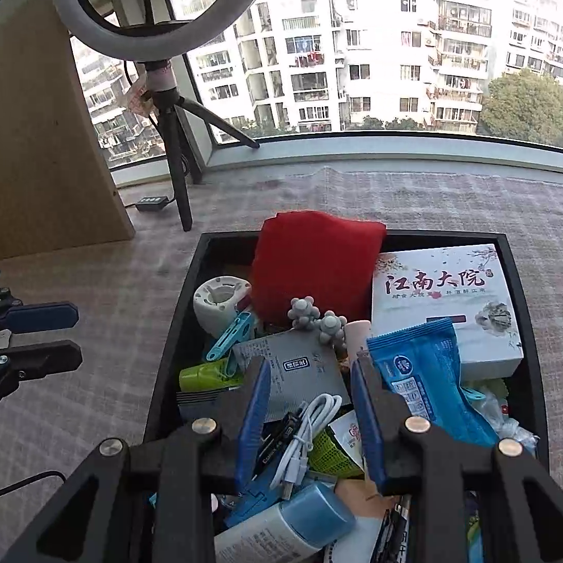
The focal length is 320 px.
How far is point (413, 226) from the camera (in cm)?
36.1
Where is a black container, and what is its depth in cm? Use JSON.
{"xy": [175, 321], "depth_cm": 27.0}
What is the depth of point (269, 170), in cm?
45.0
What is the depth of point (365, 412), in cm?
8.9
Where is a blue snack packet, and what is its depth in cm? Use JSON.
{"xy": [428, 383], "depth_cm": 19.7}
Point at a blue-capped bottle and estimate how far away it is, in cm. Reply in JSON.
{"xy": [277, 532], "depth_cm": 14.7}
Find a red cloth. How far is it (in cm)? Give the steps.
Pixel: (314, 264)
Edges: (252, 259), (372, 281)
Size in the image = √((372 − 252)² + (281 − 259)²) = 122 px
Actual size ≈ 10.5 cm
Distance = focal length × actual size / size in the image = 320 × 10.5 / 122 = 27.5 cm
